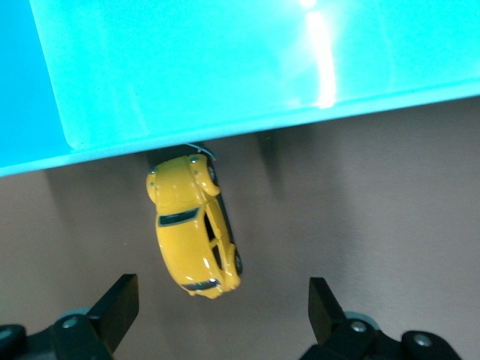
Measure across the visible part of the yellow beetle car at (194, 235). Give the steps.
Actual size ~ 10.4 cm
Opposite edges: (172, 159), (213, 298)
Size in the image = sqrt((213 - 172)**2 + (298 - 159)**2) = 145 px
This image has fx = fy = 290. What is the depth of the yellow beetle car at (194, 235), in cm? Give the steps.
Depth = focal length * actual size / size in the image = 290 * 10.4 / 145 = 20.8 cm
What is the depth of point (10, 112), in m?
0.20
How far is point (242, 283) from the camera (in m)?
0.23
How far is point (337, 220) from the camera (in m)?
0.21
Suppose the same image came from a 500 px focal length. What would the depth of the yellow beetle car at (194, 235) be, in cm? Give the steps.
Depth = focal length * actual size / size in the image = 500 * 10.4 / 145 = 35.9 cm
